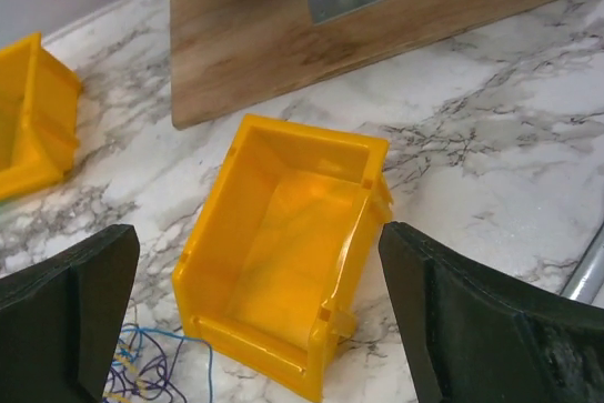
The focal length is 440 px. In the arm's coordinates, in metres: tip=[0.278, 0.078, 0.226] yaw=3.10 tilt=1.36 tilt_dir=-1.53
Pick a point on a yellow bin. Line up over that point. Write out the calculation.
Yellow bin: at (289, 242)
Where the gripper would land: (373, 323)
Error right in the image ≈ -0.064 m
Error up in the image ≈ 0.070 m
Image right, in the arm's axes = (cos(yaw), sin(yaw)) = (cos(3.10), sin(3.10)) = (-0.999, 0.042)
Image up, in the arm's axes = (-sin(yaw), cos(yaw)) = (-0.042, -0.999)
Move = error right × image right + error up × image up = -0.064 × (-0.999, 0.042) + 0.070 × (-0.042, -0.999) = (0.061, -0.073) m
Target = tip + move = (0.278, 0.078) + (0.061, -0.073) = (0.339, 0.005) m
Distance to move = √(0.061² + (-0.073)²) = 0.095 m
Already lined up (within 0.02 m)? 0.095 ≥ 0.02, so no
